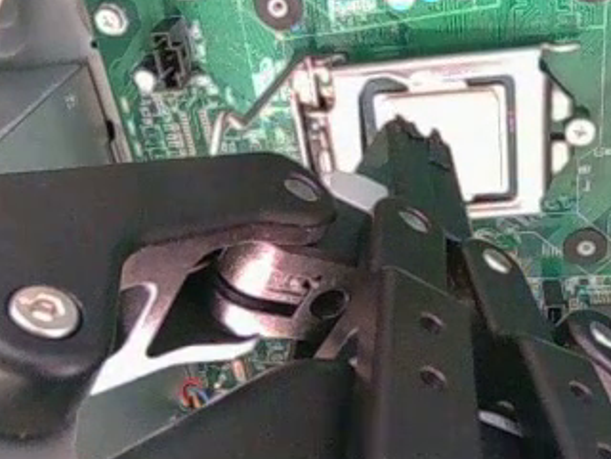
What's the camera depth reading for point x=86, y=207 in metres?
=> approx. 0.089m
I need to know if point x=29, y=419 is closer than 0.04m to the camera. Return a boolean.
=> false
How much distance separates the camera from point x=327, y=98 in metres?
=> approx. 0.196m
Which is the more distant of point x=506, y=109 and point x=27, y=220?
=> point x=506, y=109
